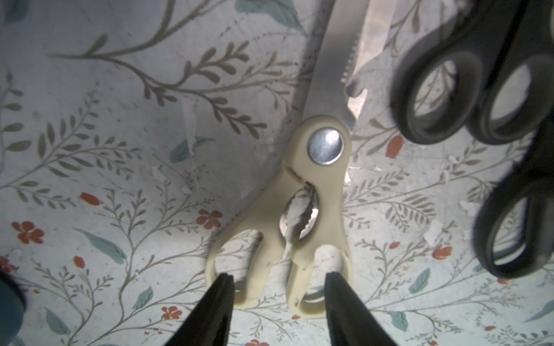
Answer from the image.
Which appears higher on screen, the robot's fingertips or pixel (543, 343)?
the robot's fingertips

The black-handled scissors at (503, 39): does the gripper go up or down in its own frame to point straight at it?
up

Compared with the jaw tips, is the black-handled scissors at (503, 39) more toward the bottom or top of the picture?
top

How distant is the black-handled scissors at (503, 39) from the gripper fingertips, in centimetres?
13.0 centimetres

